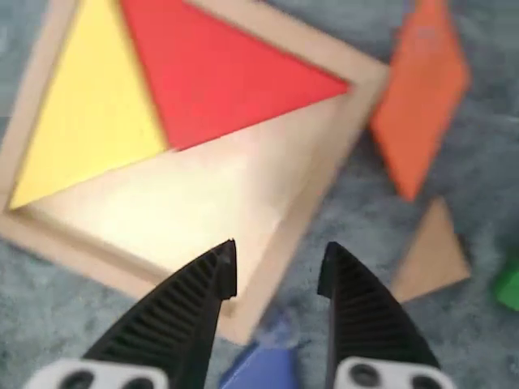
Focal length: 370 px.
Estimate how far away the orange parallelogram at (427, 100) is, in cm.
13.5
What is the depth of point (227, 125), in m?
0.14
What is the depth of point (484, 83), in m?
0.14
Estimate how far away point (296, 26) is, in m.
0.14
